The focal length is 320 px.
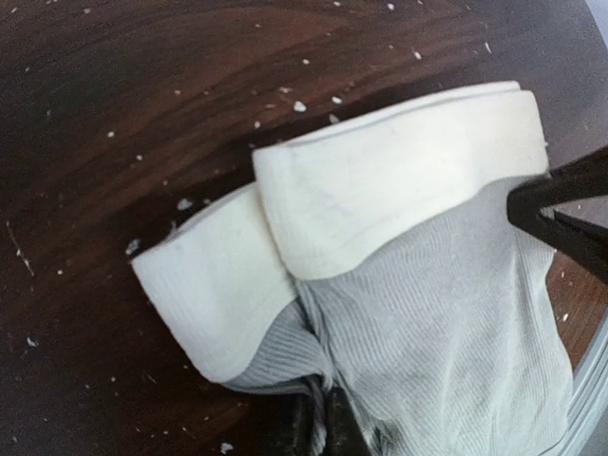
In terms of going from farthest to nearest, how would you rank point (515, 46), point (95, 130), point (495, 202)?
point (515, 46)
point (495, 202)
point (95, 130)

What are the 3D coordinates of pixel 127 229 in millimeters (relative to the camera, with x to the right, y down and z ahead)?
(-51, -2, 78)

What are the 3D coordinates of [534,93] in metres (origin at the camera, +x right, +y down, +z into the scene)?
(0.140, -0.091, 0.155)

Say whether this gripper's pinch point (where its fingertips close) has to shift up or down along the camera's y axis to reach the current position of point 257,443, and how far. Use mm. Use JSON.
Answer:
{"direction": "down", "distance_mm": 17}

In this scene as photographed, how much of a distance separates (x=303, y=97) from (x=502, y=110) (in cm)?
7.9

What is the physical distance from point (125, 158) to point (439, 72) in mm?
127

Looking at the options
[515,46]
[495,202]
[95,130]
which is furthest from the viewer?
[515,46]

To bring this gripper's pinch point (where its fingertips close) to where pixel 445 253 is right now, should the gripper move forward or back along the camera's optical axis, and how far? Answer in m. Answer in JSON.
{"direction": "forward", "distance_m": 0.017}

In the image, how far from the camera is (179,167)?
83 millimetres

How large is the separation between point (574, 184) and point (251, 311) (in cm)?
12.8

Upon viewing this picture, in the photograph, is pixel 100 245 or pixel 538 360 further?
pixel 538 360

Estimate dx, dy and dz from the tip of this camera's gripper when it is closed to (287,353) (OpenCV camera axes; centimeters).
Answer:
(-0.8, -1.9, -0.7)

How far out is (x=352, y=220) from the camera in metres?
0.089

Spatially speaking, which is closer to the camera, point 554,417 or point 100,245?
point 100,245

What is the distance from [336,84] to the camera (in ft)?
0.332

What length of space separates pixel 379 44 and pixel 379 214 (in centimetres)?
7.1

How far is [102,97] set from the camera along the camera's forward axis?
2.87 inches

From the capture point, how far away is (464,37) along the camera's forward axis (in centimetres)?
12.9

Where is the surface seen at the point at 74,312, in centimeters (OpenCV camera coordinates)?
(-6.7, 2.1, 7.1)

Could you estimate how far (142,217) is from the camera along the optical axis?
7.9 centimetres

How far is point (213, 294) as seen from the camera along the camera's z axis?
73 millimetres

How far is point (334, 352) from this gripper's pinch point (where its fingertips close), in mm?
18

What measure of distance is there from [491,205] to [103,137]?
143 millimetres

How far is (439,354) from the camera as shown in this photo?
4.34 inches

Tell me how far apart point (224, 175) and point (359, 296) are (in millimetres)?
55

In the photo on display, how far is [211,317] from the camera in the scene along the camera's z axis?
0.238 feet

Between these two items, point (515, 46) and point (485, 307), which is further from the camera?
point (515, 46)
